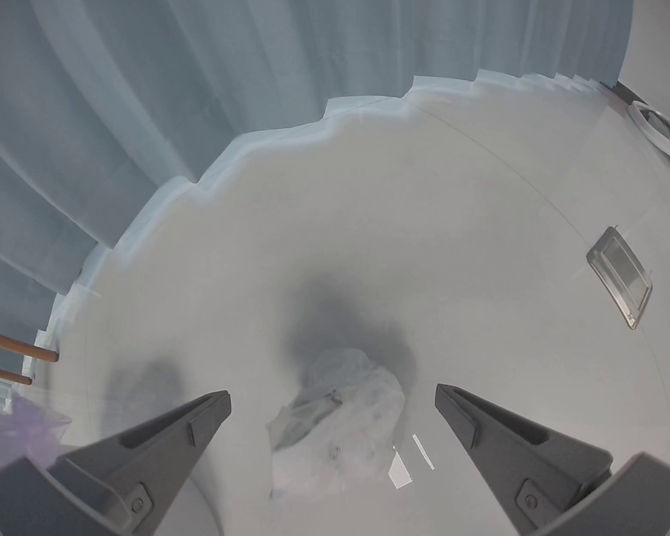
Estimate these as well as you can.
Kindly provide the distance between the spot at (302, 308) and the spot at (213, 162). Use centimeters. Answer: 32.0 cm
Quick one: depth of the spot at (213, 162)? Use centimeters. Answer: 34.8 cm
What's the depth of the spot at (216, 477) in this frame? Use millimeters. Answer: 149 mm
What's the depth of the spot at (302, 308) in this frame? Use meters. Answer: 0.221 m
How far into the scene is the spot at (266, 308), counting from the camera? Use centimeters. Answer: 22.8 cm
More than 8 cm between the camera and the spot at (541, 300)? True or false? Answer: True
